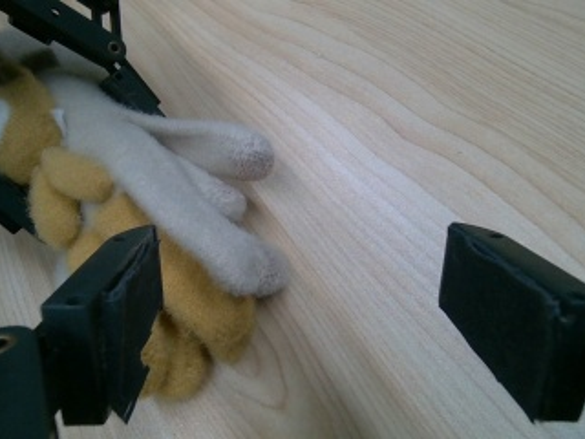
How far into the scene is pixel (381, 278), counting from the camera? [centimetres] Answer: 15.3 cm
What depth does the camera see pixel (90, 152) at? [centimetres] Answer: 14.0 cm
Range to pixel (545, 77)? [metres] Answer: 0.194 m
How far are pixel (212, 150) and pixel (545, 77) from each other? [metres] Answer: 0.160 m
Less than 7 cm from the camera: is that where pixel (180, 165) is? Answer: no
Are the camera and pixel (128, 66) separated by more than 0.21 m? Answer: no
